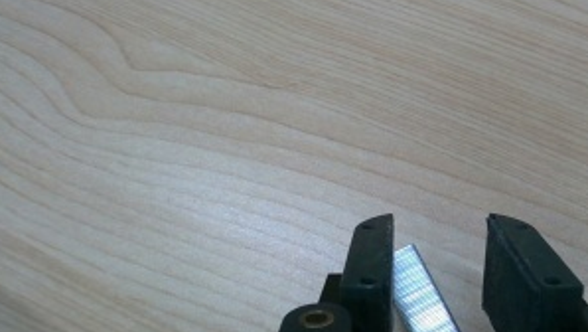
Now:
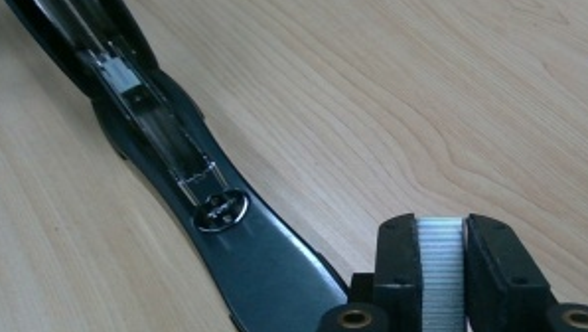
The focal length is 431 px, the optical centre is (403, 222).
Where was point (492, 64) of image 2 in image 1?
out of view
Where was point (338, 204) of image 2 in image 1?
out of view
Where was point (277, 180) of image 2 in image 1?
out of view
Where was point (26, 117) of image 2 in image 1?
out of view
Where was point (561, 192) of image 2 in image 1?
[295, 56]
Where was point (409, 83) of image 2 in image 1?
out of view
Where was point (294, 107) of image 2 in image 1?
out of view
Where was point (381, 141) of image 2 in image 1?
[16, 70]
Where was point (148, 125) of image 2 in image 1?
out of view
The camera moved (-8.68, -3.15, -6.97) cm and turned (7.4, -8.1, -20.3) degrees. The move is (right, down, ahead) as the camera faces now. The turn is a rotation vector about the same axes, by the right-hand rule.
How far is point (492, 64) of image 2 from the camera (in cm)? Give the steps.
In image 1: out of view, so can't triangulate
Estimated depth: about 29.8 cm
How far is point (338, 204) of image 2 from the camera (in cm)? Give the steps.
In image 1: out of view, so can't triangulate
Estimated depth: about 24.0 cm
